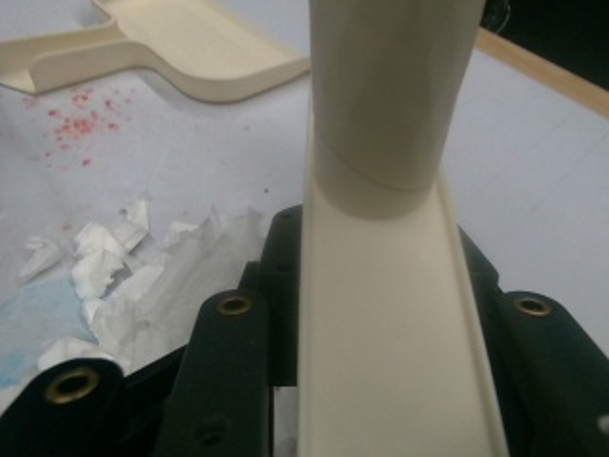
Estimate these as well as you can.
Input: Looking at this photo, what's the depth of the point at column 0, row 397?
a: 33.8 centimeters
b: 22.6 centimeters
c: 15.1 centimeters
d: 50.7 centimeters
Output: c: 15.1 centimeters
Input: What's the camera's distance to the light blue stain at column 25, row 330?
a: 10.7 centimeters
b: 16.7 centimeters
Output: b: 16.7 centimeters
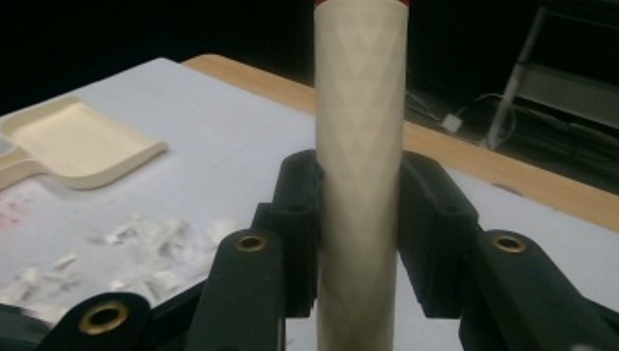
Input: Looking at this photo, what's the depth of the point at column 561, row 74?
a: 85.1 centimeters
b: 139.8 centimeters
Output: b: 139.8 centimeters
Input: What's the camera's distance to the handle at column 360, row 94?
a: 4.3 centimeters
b: 8.6 centimeters
Output: b: 8.6 centimeters
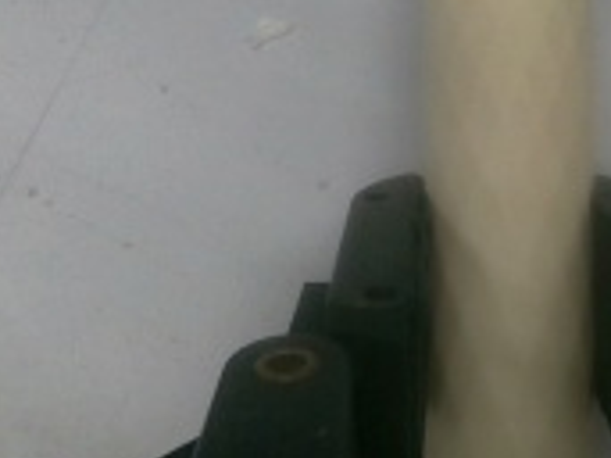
Input: Looking at this photo, what's the depth of the smooth cream brush handle at column 509, row 152?
a: 18.1 centimeters
b: 8.4 centimeters
c: 38.7 centimeters
Output: b: 8.4 centimeters
Input: What's the camera's distance to the point at column 552, row 255?
a: 12.4 centimeters
b: 8.3 centimeters
c: 18.7 centimeters
Output: b: 8.3 centimeters
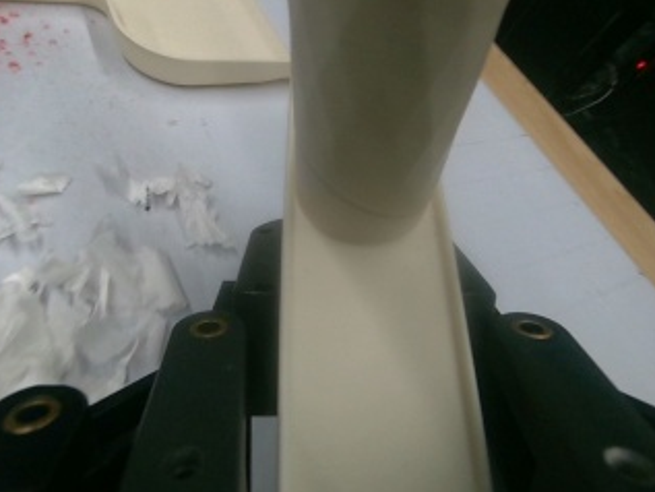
Input: Looking at this photo, what's the depth of the pale shaft at column 379, row 340?
a: 7.5 centimeters
b: 4.2 centimeters
Output: a: 7.5 centimeters
Input: What's the camera's distance to the point at column 77, row 166?
a: 19.0 centimeters
b: 64.9 centimeters
c: 28.6 centimeters
d: 43.1 centimeters
Output: a: 19.0 centimeters
